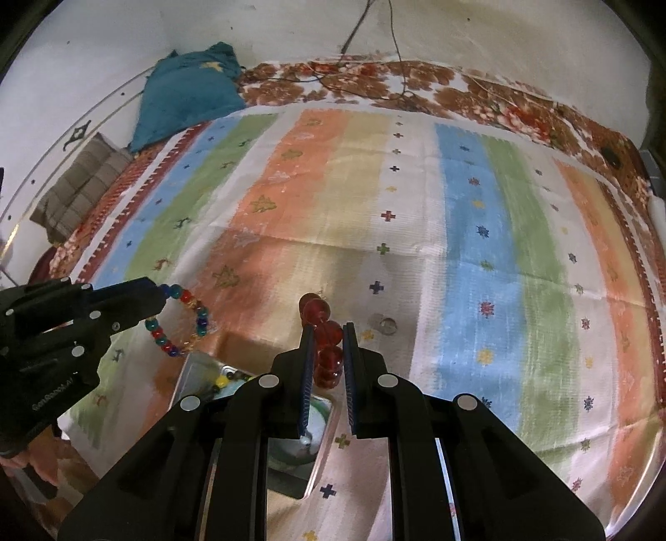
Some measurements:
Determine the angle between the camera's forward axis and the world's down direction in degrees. 31
